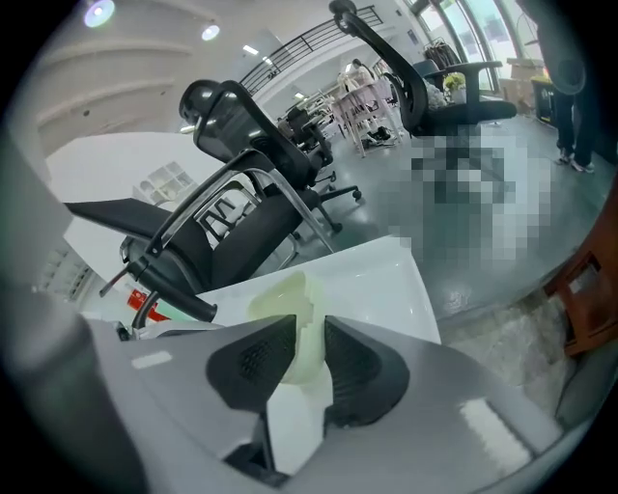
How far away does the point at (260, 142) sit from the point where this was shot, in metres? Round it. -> 0.61 metres
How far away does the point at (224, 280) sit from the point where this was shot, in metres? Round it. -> 0.36 metres
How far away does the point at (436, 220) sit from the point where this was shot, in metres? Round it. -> 0.57 metres
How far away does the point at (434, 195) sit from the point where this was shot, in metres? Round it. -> 0.66 metres
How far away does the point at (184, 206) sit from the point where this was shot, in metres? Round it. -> 0.24 metres
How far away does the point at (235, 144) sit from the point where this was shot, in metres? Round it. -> 0.61 metres
